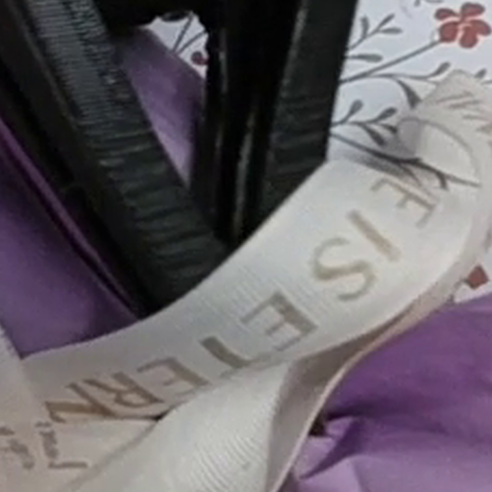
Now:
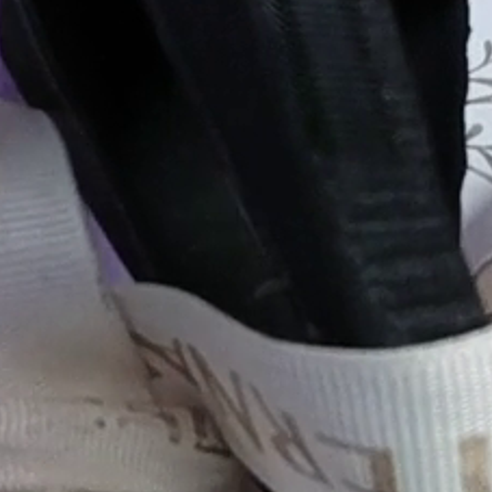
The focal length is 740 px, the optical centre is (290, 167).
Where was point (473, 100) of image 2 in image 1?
[353, 77]
